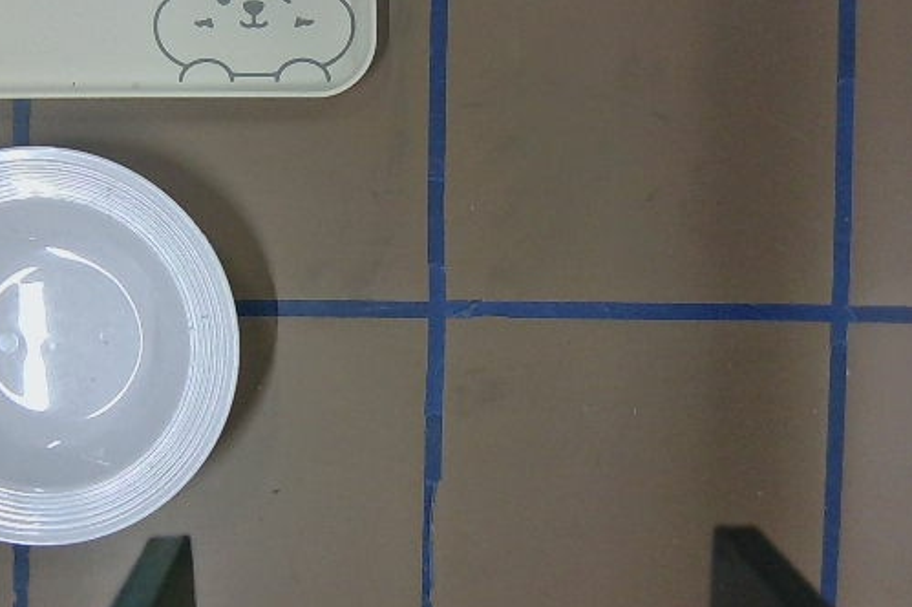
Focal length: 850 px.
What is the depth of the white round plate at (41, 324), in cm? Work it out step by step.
True size ~ 22.3 cm
Edge pixels: (38, 149), (38, 543)
Size in pixels = 543 - 149 = 394 px
Depth = focal length * true size / size in pixels = 850 * 22.3 / 394 = 48.1 cm
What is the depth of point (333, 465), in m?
0.509
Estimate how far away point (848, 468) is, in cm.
50.7
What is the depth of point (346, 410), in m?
0.507
